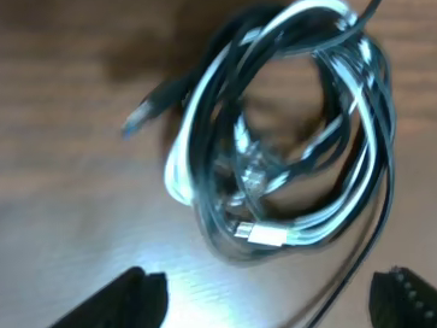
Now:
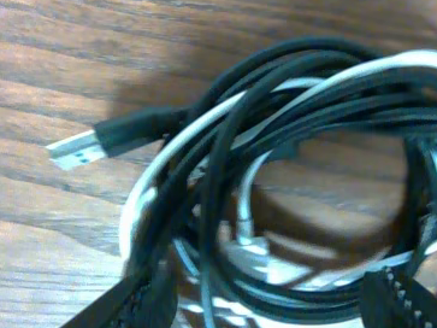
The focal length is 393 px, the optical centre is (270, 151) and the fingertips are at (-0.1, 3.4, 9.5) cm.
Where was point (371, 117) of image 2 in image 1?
[291, 47]
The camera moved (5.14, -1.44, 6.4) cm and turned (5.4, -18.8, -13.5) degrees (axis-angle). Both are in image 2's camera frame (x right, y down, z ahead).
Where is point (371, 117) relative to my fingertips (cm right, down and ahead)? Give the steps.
In image 1: (291, 47)
Lens distortion: small
With the camera's turn undone = (291, 47) rotated by (-5.4, 18.8, 13.5) degrees = (446, 103)
Shift in x = 446 - 371 = 75 px
Pixels from centre = 446 - 270 = 176 px
Depth = (focal length * move right - pixels from centre * move ahead) / shift = (393 * 5.14 - 176 * 6.4) / 75 = (2020.02 - 1126.4) / 75 = 893.62 / 75 = 11.9 cm
Right of the camera = (x - centre x) * depth / focal length = (371 - 270) * 11.9 / 393 = 3.1 cm
Down from the camera = (y - centre y) * depth / focal length = (117 - 151) * 11.9 / 393 = -1.0 cm
From the fingertips = (right, down, depth) - fingertips = (3.1, -1.0, 11.9) - (-0.1, 3.4, 9.5) = (3.2, -4.4, 2.4) cm
Would closing now pinch that exact spot? no
